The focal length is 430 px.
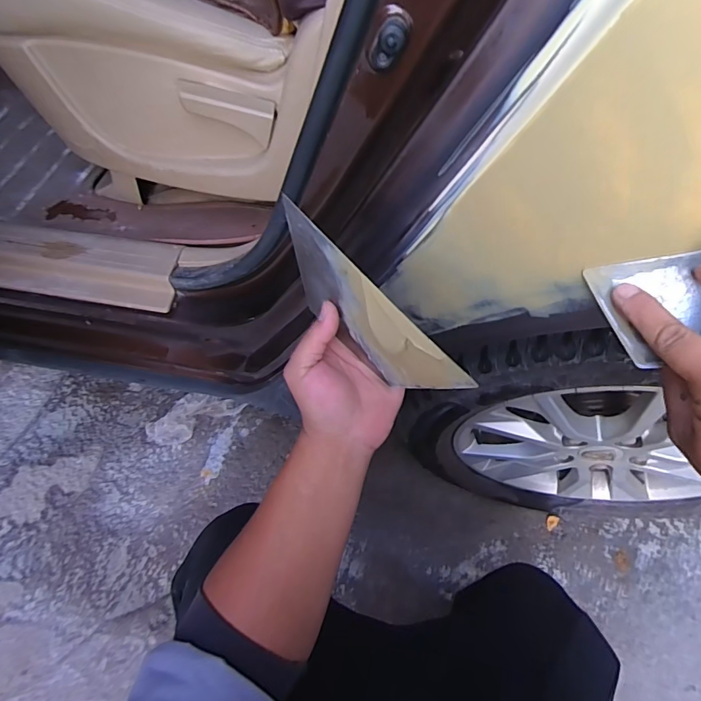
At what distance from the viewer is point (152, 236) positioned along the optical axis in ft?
2.293

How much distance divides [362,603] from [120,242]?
2.483 ft

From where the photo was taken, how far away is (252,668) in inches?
12.32

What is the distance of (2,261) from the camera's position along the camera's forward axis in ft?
2.139

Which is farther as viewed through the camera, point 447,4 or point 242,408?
point 242,408

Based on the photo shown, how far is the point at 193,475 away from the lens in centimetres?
92.7

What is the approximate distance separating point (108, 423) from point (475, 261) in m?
0.958

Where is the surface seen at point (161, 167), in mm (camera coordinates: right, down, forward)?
(-268, -261, 612)

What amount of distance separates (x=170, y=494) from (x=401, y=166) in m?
0.845

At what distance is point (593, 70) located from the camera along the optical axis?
21.5 cm

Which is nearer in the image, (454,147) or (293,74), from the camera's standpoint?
(454,147)

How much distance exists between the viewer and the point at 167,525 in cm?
87.5

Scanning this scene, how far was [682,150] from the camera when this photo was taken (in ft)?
0.758

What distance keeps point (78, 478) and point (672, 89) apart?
1.098m

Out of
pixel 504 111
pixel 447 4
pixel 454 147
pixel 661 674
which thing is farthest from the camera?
pixel 661 674

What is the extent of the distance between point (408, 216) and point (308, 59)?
0.262 m

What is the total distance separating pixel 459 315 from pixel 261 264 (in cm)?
32.0

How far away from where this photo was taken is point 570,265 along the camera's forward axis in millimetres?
303

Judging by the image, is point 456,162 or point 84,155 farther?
point 84,155

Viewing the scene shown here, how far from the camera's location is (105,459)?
942 millimetres

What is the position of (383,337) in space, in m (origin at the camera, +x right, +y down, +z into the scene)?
(0.023, -0.009, 0.307)

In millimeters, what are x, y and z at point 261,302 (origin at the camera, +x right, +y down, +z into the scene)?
(-128, -69, 621)

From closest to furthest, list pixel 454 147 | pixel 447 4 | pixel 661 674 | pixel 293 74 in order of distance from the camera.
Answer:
pixel 454 147 → pixel 447 4 → pixel 293 74 → pixel 661 674
